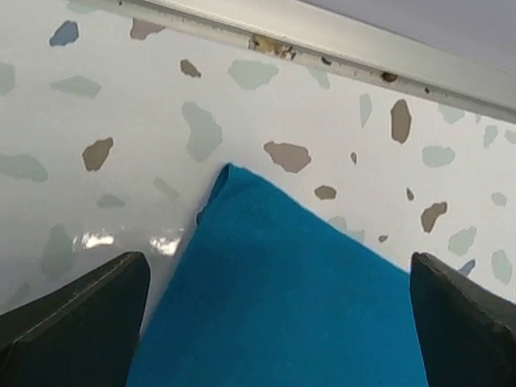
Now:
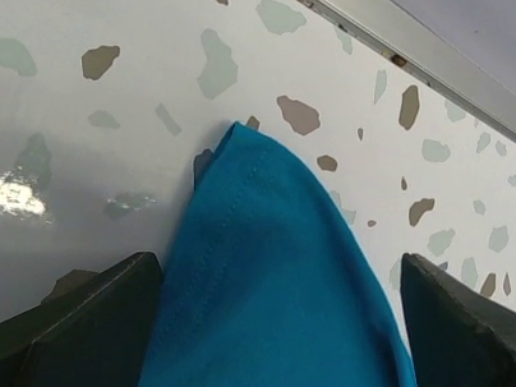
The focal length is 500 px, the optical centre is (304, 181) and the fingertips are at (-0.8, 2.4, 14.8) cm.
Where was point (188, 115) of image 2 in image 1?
[183, 180]
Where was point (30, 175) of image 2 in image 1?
[57, 259]
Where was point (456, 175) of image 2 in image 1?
[466, 174]
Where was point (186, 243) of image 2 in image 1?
[189, 277]
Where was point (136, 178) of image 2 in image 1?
[146, 242]
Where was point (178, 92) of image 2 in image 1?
[170, 163]
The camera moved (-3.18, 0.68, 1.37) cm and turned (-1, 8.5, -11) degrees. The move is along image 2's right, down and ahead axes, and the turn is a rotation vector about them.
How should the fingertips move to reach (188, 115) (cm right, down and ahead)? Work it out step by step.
In image 1: (183, 180)
Lens distortion: small
Corrected for the turn = (183, 180) rotated by (1, -8.5, 11) degrees = (105, 139)
Shift in x = 105 - 188 = -83 px
Pixels from centre = 105 - 304 = -199 px
Depth = (focal length * move right - pixels from centre * move ahead) / shift = (500 * (-3.18) - (-199) * 1.37) / (-83) = (-1590 - (-272.63)) / (-83) = -1317.37 / (-83) = 15.9 cm
Right of the camera = (x - centre x) * depth / focal length = (188 - 304) * 15.9 / 500 = -3.7 cm
Down from the camera = (y - centre y) * depth / focal length = (115 - 181) * 15.9 / 500 = -2.1 cm
From the fingertips = (right, down, depth) - fingertips = (-3.7, -2.1, 15.9) - (-0.8, 2.4, 14.8) = (-2.9, -4.5, 1.1) cm
Between the fingers? no
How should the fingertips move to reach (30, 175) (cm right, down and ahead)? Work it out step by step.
In image 1: (57, 259)
Lens distortion: small
Corrected for the turn = (57, 259) rotated by (1, -8.5, 11) degrees = (-53, 196)
Shift in x = -53 - 30 = -83 px
Pixels from centre = -53 - 304 = -357 px
Depth = (focal length * move right - pixels from centre * move ahead) / shift = (500 * (-3.18) - (-357) * 1.37) / (-83) = (-1590 - (-489.09)) / (-83) = -1100.91 / (-83) = 13.3 cm
Right of the camera = (x - centre x) * depth / focal length = (30 - 304) * 13.3 / 500 = -7.3 cm
Down from the camera = (y - centre y) * depth / focal length = (175 - 181) * 13.3 / 500 = -0.2 cm
From the fingertips = (right, down, depth) - fingertips = (-7.3, -0.2, 13.3) - (-0.8, 2.4, 14.8) = (-6.5, -2.6, -1.5) cm
Between the fingers? no
